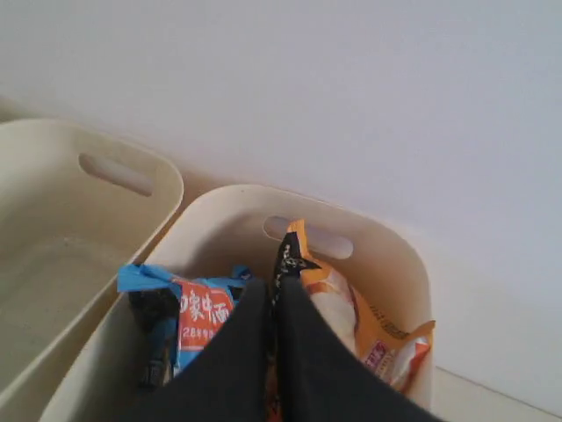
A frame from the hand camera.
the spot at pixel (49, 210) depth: 0.423 m
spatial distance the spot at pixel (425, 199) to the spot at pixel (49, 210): 0.347 m
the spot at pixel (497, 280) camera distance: 0.323 m
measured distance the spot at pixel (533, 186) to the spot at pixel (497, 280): 0.089 m
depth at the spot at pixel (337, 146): 0.302 m
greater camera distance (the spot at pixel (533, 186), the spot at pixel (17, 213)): The spot at pixel (17, 213)
